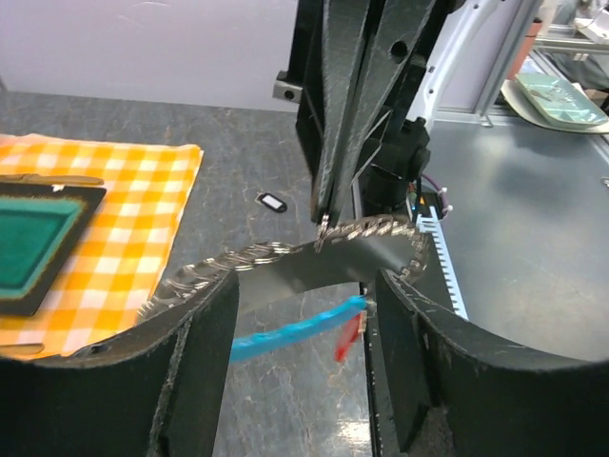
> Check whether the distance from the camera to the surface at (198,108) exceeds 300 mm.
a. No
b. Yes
b. Yes
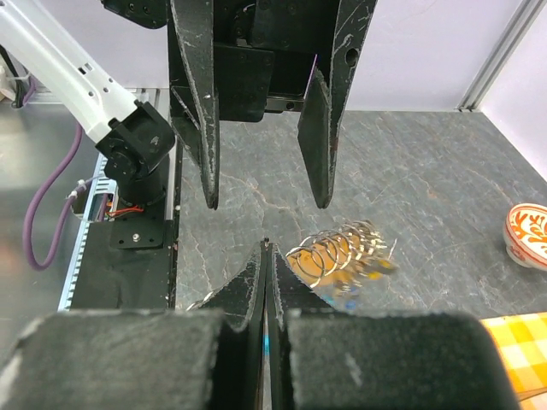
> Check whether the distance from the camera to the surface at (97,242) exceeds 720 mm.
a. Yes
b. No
b. No
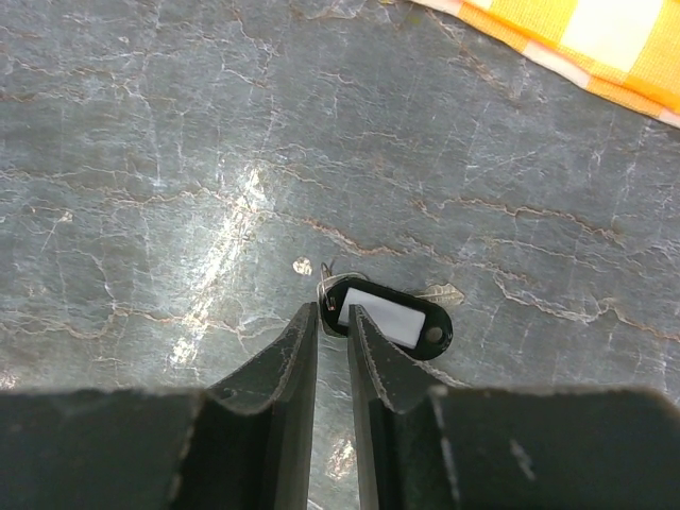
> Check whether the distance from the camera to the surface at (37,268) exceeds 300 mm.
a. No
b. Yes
a. No
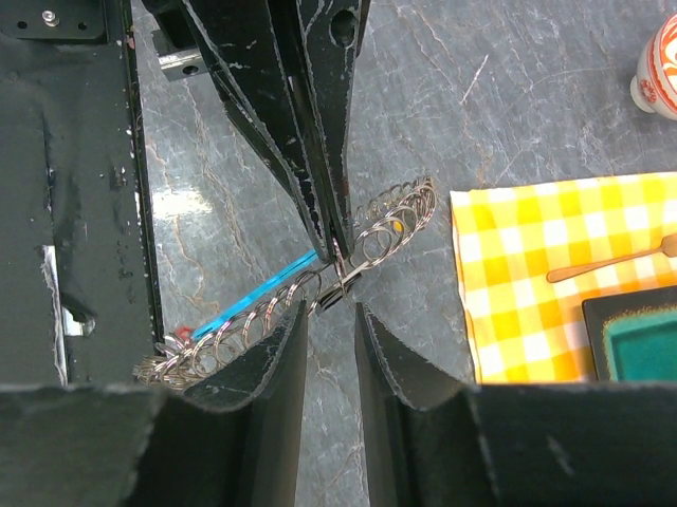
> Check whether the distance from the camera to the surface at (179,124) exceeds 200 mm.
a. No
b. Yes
b. Yes
